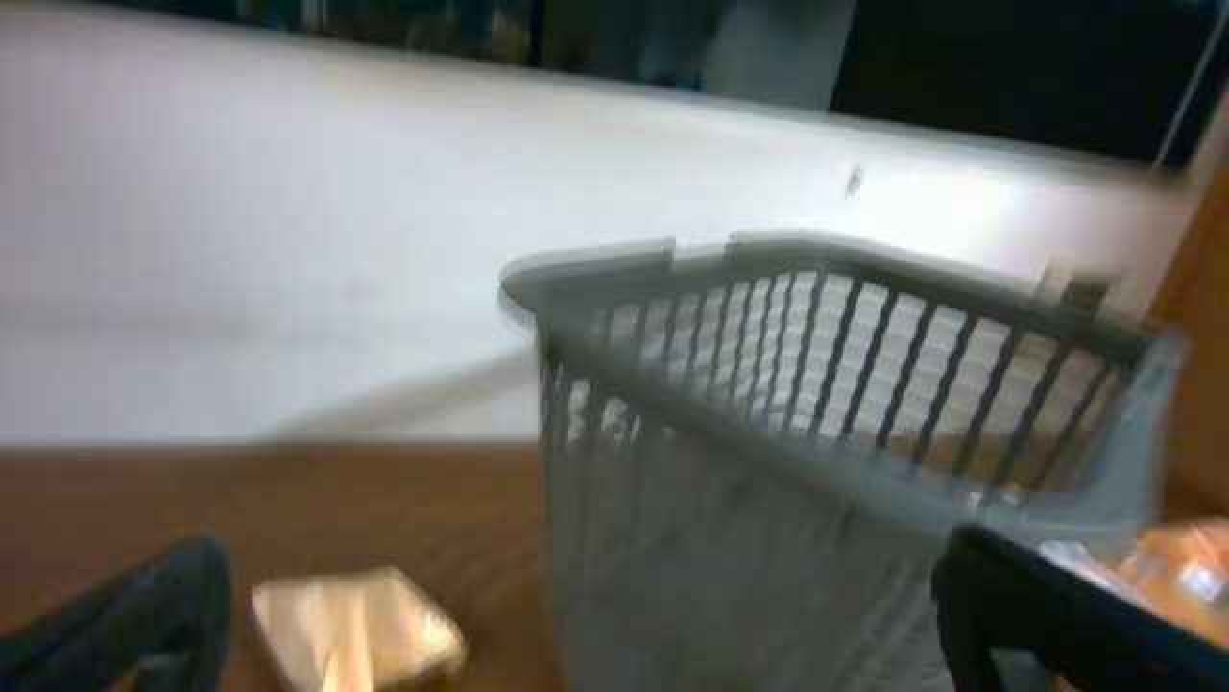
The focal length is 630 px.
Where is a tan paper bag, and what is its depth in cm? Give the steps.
Location: (360, 637)
Opposite edges: (268, 642), (451, 621)
Span in the image = √((451 - 268)² + (642 - 621)²) = 184 px
Physical span ≈ 10.9 cm
Depth = focal length × physical span / span in the image = 630 × 10.9 / 184 = 37.3 cm
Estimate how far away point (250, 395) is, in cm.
62.1
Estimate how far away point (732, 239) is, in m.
0.695
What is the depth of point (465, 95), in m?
0.570
